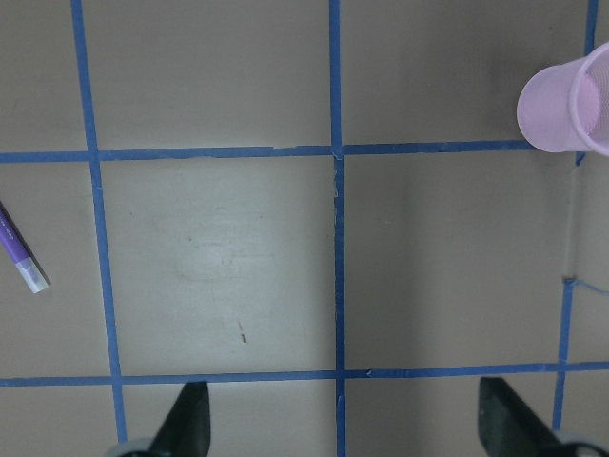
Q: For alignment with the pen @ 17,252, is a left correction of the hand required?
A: yep
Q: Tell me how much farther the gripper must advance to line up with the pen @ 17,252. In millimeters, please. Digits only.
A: 280
